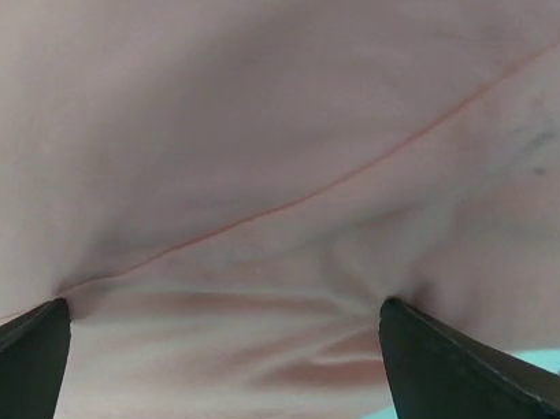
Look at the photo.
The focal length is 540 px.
gripper approach distance the pink cloth at pixel (227,130): 0.8in.
